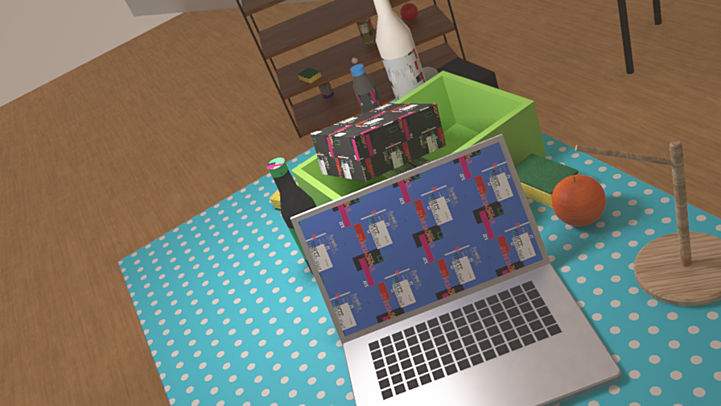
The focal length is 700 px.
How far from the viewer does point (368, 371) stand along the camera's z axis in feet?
3.324

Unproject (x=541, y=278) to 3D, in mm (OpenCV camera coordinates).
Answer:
(270, 112, 1042)

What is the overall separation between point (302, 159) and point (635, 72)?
167.7 centimetres

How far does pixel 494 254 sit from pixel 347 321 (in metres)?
0.247

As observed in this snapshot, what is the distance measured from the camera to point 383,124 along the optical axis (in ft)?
3.888

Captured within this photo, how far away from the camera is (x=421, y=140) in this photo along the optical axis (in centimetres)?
122.9

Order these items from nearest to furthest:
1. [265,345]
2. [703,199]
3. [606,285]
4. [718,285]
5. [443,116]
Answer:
[718,285] → [606,285] → [265,345] → [443,116] → [703,199]

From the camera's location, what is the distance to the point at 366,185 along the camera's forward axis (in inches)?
55.34

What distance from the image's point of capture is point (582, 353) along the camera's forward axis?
3.002 feet

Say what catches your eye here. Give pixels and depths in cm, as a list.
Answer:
- box [378,140]: 117.8 cm
- laptop [451,290]: 106.4 cm
- sponge [541,177]: 118.4 cm
- bottle [364,89]: 153.9 cm

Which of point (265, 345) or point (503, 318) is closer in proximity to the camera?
point (503, 318)

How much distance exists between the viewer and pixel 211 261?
4.549 feet

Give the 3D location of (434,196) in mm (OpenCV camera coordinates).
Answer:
(112, -10, 1050)

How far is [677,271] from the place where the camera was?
0.965 m

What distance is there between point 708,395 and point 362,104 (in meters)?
0.957

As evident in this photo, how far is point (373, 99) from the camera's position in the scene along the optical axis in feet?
5.111

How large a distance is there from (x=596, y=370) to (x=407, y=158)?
491 millimetres
